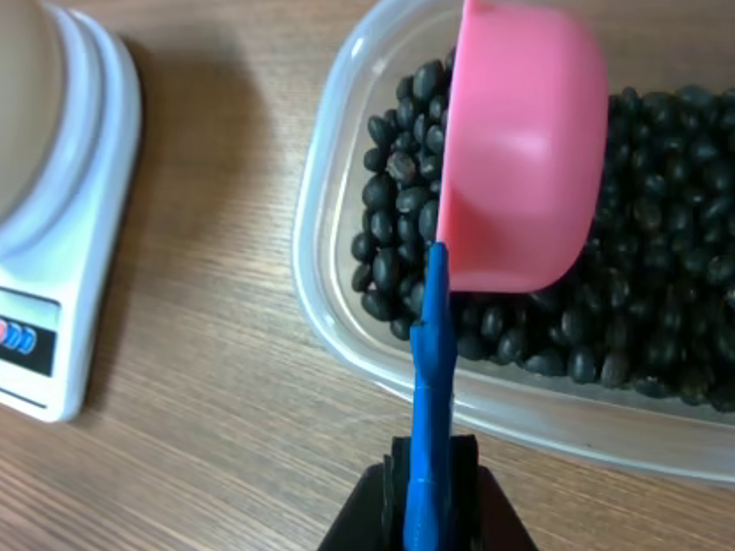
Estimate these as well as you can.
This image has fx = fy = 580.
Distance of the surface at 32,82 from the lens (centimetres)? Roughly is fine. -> The z-distance from the camera to the surface at 32,82 is 28 centimetres.
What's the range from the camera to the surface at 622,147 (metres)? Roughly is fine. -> The range from the camera to the surface at 622,147 is 0.17 metres.
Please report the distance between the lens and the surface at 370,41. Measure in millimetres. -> In this image, the depth of the surface at 370,41 is roughly 165 millimetres.
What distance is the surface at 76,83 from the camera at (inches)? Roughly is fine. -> The distance between the lens and the surface at 76,83 is 12 inches.
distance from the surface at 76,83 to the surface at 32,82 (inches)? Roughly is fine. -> Going straight from the surface at 76,83 to the surface at 32,82 covers 1 inch.
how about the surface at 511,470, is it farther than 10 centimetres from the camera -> yes
